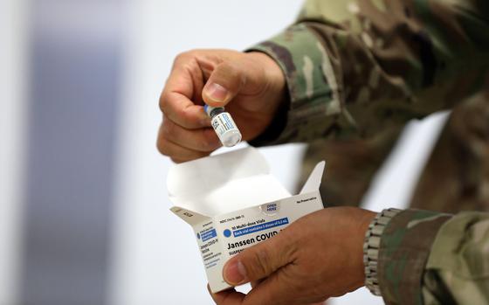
* **the vaccine vial at (223,125) grip opening:** 1.4 centimeters
* **the vaccine vial at (223,125) size along longest axis:** 3.3 centimeters
* **the cardboard box at (235,204) - width:** 9.4 centimeters
